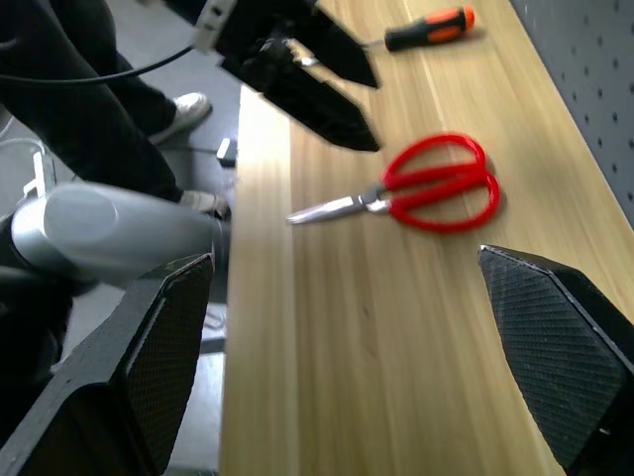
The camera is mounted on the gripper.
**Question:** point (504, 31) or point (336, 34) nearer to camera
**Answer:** point (336, 34)

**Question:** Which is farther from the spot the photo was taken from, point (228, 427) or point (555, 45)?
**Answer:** point (555, 45)

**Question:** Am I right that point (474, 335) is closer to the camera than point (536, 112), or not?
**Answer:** yes

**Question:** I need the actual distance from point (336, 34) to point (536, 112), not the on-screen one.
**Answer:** 19.1 cm

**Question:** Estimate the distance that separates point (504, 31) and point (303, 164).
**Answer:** 23.4 cm

